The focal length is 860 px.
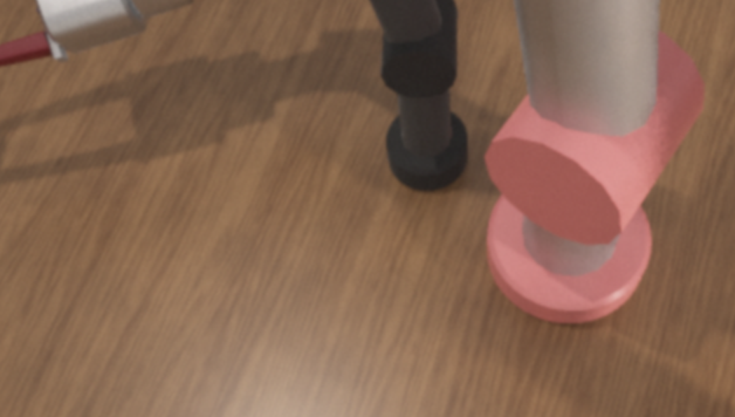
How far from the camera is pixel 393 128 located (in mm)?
738

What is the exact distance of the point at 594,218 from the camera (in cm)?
52.3

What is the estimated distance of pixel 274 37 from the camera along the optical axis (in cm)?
84.1

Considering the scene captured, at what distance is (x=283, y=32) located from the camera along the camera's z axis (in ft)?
2.77

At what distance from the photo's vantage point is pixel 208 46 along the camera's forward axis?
0.84 m

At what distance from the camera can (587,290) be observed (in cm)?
65.1

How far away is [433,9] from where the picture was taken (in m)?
0.59

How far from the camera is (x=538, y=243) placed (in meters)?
0.64

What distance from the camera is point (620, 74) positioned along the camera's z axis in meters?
0.46
